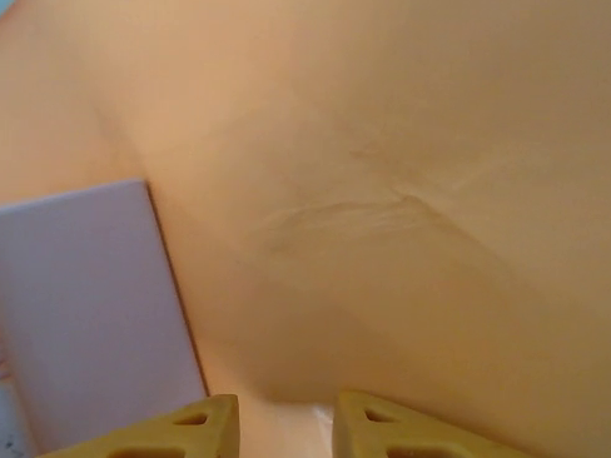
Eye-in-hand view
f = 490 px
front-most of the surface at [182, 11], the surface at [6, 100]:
the surface at [182, 11]
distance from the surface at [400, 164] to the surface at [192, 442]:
5.1 centimeters
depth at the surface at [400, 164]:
7.3 centimeters
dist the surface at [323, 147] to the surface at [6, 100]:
10.0 centimeters
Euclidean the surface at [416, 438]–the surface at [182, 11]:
8.1 centimeters
